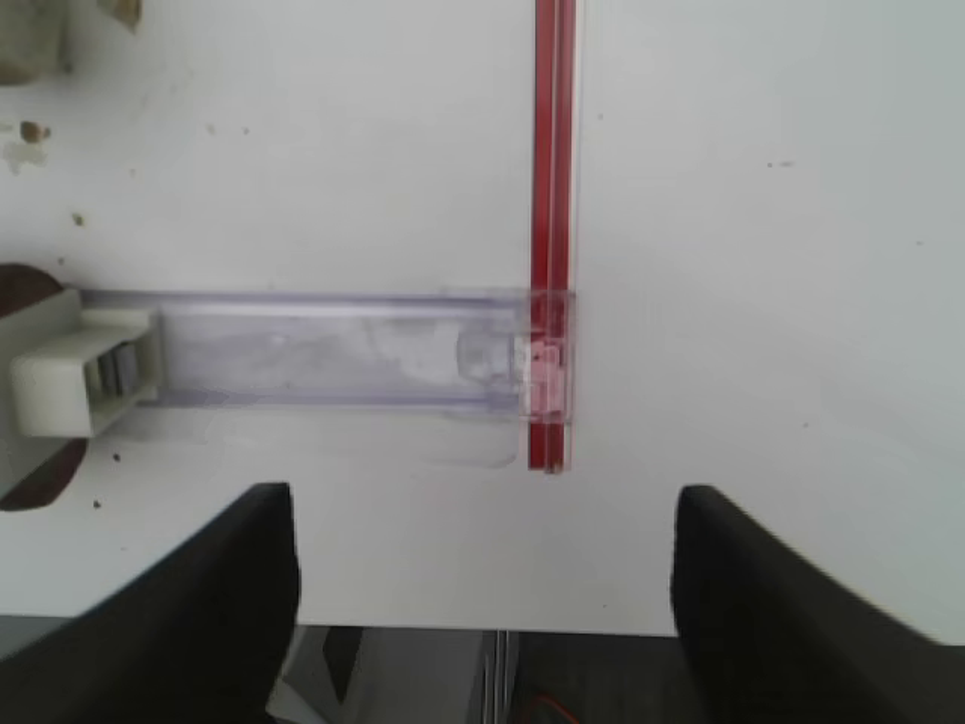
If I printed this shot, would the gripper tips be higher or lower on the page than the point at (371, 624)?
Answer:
The gripper tips are higher in the shot.
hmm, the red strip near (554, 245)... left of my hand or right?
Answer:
I'm going with right.
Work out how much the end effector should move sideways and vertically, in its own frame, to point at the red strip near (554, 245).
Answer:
It's 1.9 cm right and 2.5 cm up.
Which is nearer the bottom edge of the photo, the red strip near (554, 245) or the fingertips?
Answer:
The fingertips are nearer the bottom of the photo than the red strip near (554, 245).
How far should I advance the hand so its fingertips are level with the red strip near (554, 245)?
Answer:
Estimated 9.6 cm.
